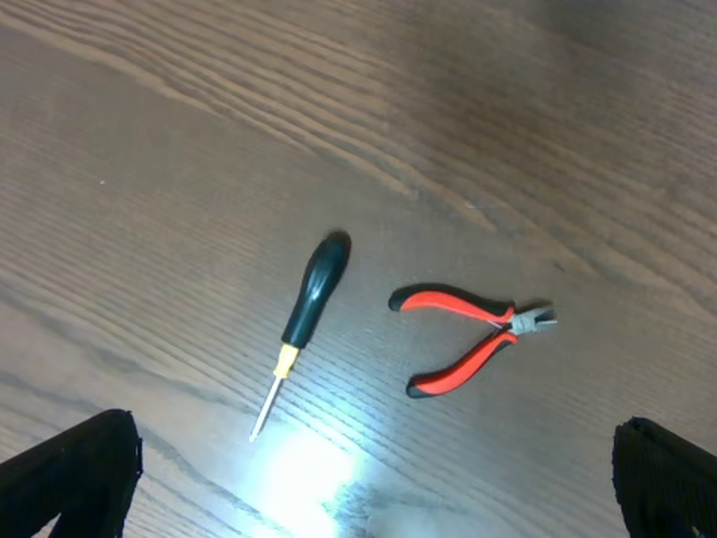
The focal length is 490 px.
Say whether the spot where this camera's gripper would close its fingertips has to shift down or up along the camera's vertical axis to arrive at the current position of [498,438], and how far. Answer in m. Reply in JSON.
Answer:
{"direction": "down", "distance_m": 0.082}

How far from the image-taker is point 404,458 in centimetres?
33.4

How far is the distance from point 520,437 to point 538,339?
6.7cm

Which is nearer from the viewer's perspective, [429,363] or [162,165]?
[429,363]

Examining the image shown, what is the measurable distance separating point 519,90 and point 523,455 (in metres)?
0.249

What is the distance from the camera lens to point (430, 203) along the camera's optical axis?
0.336 meters

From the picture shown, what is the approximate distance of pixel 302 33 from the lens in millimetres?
351

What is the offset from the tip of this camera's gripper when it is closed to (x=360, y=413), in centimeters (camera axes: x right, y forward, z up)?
(-0.1, 24.4, -6.7)

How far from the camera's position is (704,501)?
0.221ft

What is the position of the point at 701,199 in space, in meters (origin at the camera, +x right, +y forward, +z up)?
(0.228, 0.312, 0.046)

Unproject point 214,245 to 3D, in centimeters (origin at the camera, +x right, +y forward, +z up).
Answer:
(-10.4, 35.5, 1.7)

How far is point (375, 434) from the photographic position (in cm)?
33.7

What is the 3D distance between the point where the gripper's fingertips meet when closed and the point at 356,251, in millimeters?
251

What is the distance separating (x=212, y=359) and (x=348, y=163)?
171mm

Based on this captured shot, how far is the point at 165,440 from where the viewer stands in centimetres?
35.7

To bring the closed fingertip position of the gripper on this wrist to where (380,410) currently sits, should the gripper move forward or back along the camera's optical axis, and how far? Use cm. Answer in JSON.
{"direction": "forward", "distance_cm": 24.2}

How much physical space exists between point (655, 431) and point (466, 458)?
267mm

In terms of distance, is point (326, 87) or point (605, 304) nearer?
point (605, 304)

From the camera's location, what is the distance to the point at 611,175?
1.049 feet

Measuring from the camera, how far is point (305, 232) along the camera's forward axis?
34.7 cm

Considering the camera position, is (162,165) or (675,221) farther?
(162,165)

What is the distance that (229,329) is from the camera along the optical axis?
35.3cm

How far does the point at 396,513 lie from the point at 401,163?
243mm

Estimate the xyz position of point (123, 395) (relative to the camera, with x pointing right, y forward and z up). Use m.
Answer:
(-0.173, 0.362, -0.093)

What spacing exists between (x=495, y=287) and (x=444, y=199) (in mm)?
70
